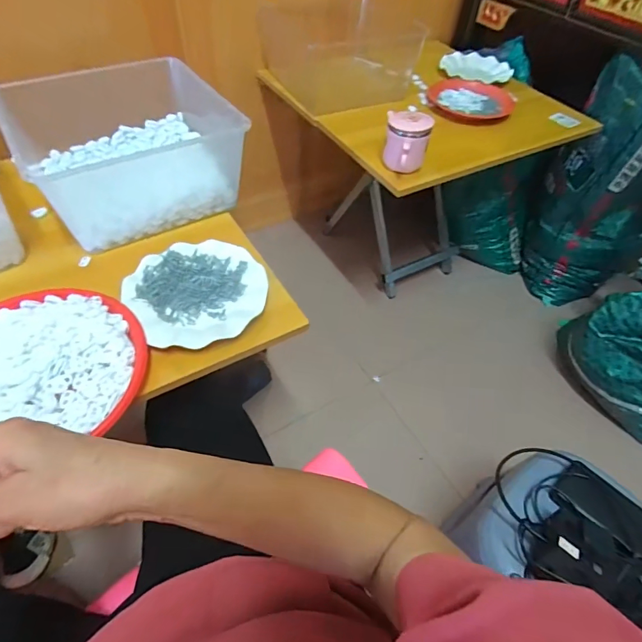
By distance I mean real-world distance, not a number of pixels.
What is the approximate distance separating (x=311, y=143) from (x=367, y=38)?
31.2 centimetres

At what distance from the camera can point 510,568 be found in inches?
21.42

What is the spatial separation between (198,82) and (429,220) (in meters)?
0.771

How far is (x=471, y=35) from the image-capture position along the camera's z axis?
116.6 centimetres

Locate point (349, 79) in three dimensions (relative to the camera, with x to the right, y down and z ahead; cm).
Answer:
(7.2, -59.9, 104.5)

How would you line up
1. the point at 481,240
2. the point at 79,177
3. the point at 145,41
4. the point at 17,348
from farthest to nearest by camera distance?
1. the point at 481,240
2. the point at 145,41
3. the point at 79,177
4. the point at 17,348

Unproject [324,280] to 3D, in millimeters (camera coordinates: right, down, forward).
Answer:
(11, -119, 1253)

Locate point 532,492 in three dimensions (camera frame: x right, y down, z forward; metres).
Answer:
(0.300, 0.244, 0.599)

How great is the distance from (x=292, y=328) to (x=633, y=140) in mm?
883

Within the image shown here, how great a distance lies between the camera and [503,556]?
556mm

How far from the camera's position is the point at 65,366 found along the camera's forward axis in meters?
0.466

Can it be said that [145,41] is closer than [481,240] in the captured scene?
Yes

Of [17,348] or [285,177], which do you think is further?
[285,177]

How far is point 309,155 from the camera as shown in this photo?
1.303m

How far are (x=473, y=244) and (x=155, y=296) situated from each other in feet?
3.258

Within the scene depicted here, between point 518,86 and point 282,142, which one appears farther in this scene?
point 282,142

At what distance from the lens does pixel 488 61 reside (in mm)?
1083

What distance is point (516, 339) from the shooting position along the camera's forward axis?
4.296 ft

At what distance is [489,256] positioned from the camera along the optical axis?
1259 mm

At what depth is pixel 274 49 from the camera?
103.6 cm

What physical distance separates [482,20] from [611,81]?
393 millimetres

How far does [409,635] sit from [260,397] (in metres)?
0.786

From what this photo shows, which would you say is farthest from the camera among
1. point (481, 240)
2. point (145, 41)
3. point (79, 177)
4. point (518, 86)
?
point (481, 240)
